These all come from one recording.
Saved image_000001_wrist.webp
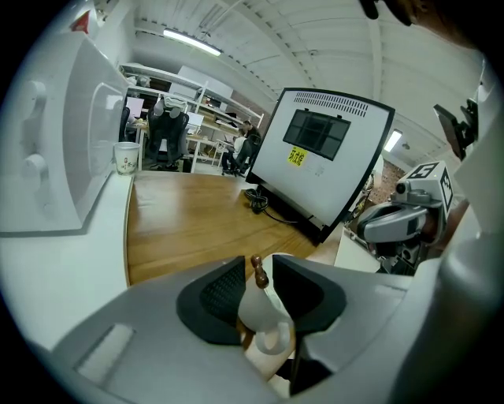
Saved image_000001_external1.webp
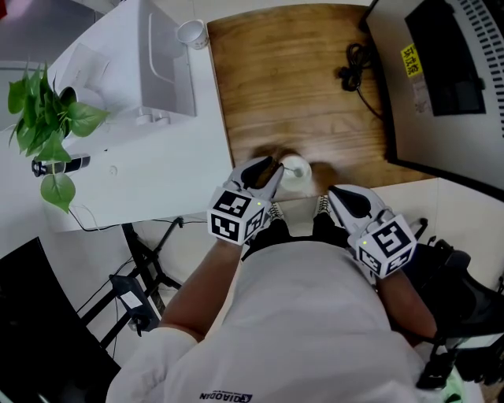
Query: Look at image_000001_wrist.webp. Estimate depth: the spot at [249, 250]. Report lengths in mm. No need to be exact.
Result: 253 mm
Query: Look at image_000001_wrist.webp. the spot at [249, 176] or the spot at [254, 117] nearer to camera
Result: the spot at [249, 176]
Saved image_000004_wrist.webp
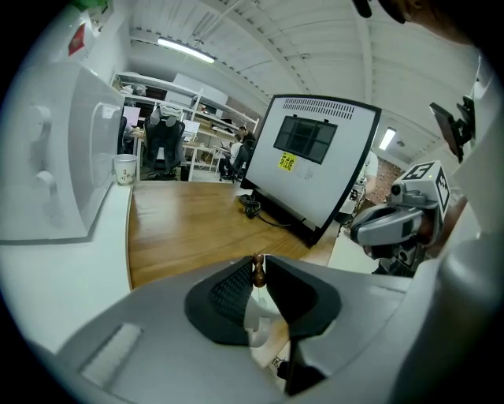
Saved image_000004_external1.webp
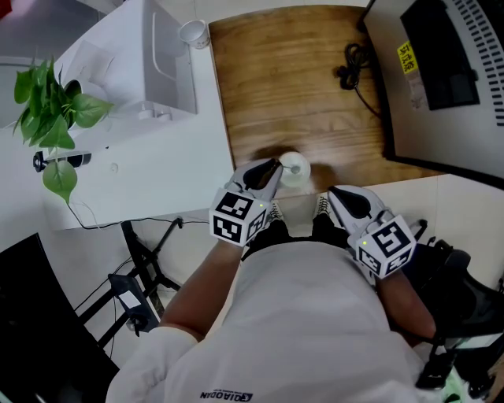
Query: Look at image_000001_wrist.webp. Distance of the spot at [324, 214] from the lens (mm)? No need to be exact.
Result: 338 mm
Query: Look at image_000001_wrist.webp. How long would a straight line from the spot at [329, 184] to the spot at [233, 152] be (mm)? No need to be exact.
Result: 2842 mm
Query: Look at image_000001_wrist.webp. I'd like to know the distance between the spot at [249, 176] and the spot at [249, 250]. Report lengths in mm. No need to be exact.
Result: 382 mm
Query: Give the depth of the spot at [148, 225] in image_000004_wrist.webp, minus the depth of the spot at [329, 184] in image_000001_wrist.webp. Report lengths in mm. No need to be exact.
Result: -103 mm
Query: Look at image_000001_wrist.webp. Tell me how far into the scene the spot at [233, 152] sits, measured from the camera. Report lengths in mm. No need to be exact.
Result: 2807 mm
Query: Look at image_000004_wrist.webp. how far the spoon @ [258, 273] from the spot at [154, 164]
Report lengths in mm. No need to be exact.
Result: 1860 mm
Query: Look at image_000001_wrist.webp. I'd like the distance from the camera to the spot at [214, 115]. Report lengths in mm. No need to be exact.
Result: 2545 mm
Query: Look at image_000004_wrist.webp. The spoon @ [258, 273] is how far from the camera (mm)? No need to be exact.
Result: 101 mm
